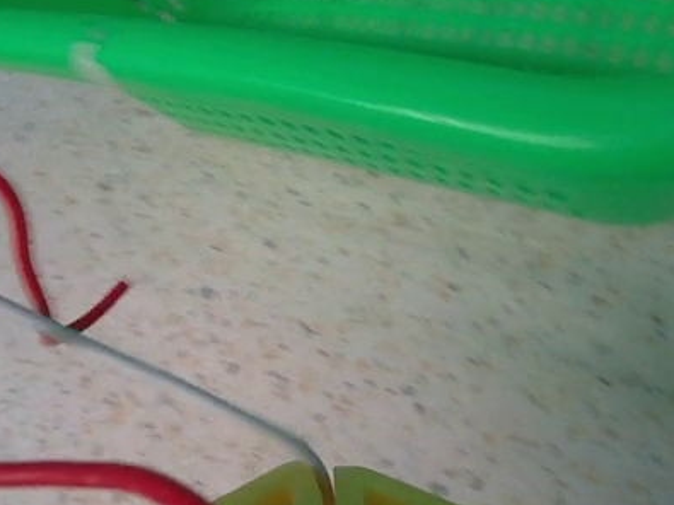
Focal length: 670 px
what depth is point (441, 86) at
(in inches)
3.9 in
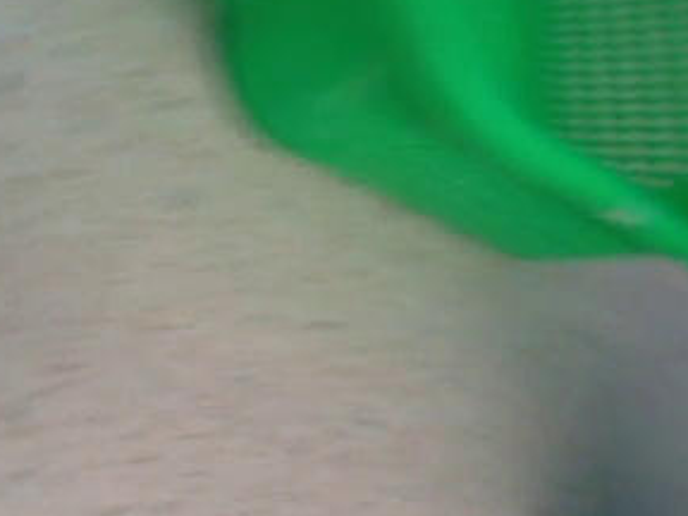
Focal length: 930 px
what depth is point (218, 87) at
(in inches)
12.2 in
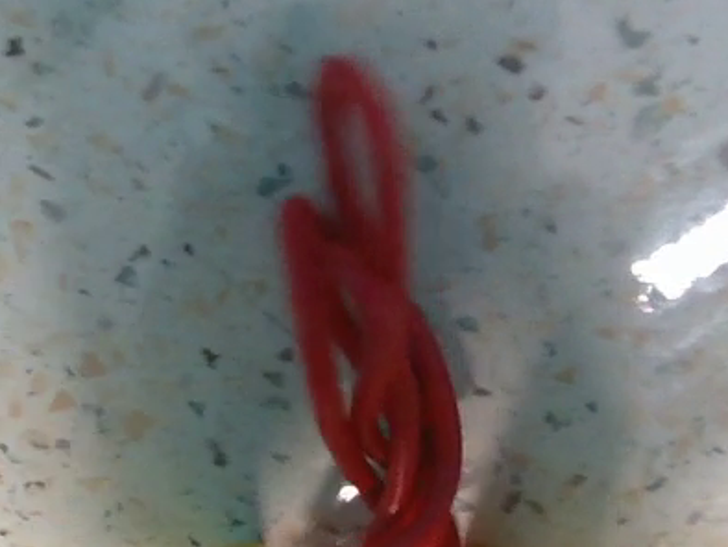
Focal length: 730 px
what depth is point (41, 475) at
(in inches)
3.4 in
